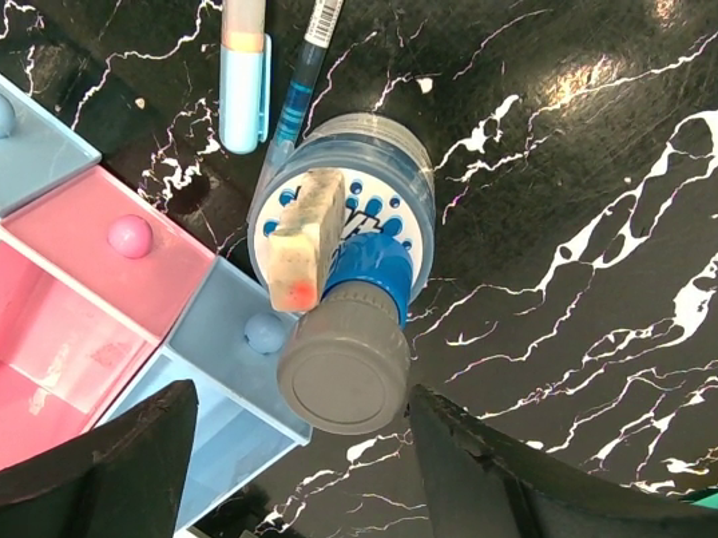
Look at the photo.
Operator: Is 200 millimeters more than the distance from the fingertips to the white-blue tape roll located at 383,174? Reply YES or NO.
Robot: YES
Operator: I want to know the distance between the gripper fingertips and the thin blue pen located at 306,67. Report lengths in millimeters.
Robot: about 135 millimeters
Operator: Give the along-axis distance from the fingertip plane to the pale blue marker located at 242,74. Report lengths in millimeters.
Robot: about 121 millimeters
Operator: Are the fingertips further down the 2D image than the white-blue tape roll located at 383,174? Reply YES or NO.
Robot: YES
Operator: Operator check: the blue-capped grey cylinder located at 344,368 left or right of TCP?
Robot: right
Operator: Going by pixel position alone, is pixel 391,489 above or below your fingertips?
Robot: below
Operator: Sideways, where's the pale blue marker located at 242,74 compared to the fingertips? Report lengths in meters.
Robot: left: 0.025 meters
